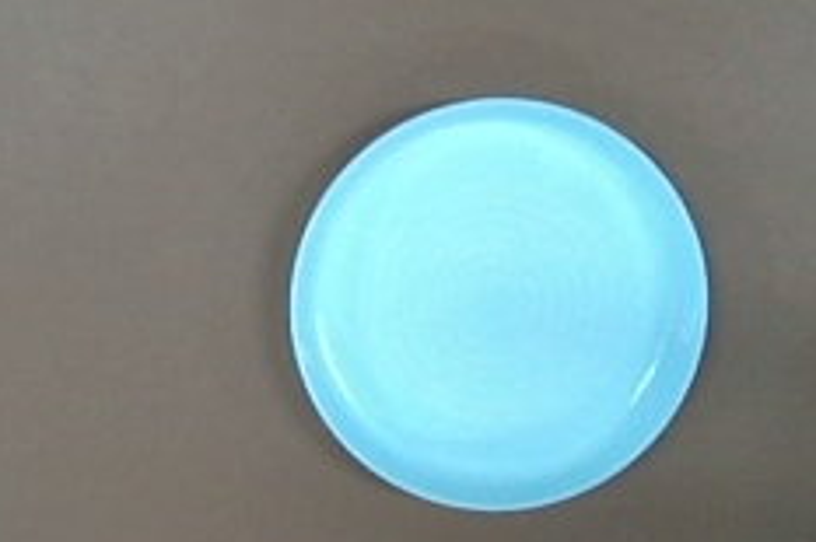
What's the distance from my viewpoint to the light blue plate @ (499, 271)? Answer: 61.7cm
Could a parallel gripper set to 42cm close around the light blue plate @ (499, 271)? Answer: yep
